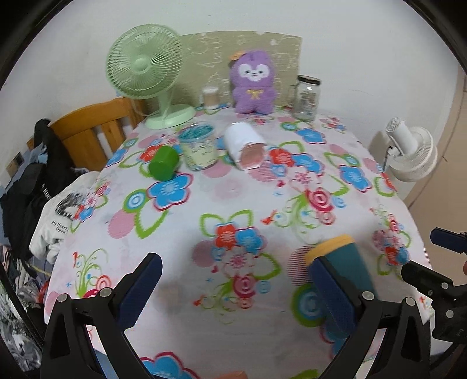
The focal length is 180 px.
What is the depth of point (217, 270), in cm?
21.1
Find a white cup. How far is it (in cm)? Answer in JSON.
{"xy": [244, 145], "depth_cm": 28.8}
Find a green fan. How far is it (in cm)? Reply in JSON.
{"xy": [145, 69], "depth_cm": 30.2}
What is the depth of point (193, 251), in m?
0.23
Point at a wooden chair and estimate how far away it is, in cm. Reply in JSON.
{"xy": [90, 134], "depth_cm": 58.5}
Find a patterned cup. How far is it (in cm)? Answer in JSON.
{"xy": [198, 148], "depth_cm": 29.4}
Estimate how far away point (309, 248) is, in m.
0.23
